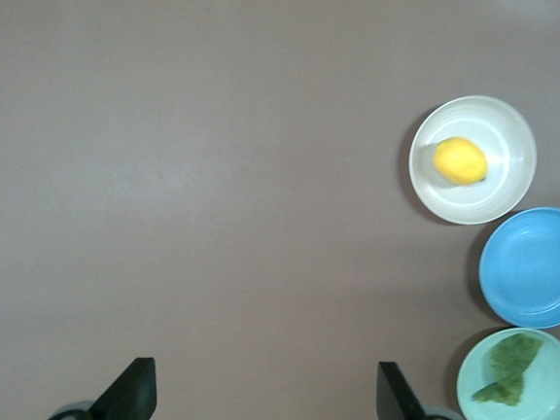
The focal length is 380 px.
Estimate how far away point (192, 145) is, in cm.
60.6
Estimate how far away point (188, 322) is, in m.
0.632
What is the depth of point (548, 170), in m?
0.610
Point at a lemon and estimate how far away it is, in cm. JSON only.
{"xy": [459, 160], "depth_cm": 54.6}
